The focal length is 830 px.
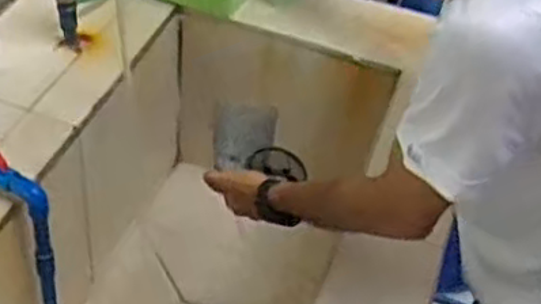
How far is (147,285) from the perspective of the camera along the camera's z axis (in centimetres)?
141.5

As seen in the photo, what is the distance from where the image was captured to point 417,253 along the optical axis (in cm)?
102.7

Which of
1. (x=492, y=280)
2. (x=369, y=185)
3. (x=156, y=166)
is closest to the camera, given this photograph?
(x=369, y=185)

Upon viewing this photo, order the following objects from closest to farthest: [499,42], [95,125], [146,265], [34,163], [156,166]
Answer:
[499,42], [34,163], [95,125], [146,265], [156,166]

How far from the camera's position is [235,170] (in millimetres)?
1136

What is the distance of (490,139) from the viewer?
0.709 m

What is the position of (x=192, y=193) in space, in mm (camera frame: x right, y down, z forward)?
(-149, 79, 1562)

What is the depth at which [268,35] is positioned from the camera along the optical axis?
4.639 feet

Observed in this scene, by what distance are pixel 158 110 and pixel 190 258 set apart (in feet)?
0.947

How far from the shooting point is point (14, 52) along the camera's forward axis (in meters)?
1.243

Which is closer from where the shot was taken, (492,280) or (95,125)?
(492,280)

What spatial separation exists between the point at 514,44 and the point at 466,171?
0.122 metres

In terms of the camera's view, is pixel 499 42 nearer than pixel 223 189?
Yes

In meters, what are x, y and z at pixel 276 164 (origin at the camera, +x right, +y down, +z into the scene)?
(0.007, 0.017, 1.100)

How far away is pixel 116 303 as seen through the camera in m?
1.409

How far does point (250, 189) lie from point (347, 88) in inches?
13.32

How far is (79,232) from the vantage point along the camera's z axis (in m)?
1.315

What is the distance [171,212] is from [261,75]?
1.098 feet

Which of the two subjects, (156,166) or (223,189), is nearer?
(223,189)

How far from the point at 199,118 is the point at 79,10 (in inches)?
13.51

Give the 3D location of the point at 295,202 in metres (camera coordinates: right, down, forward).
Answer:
(0.029, 0.061, 0.989)

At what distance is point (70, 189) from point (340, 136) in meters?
0.459

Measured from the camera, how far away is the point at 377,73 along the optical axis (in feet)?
4.306
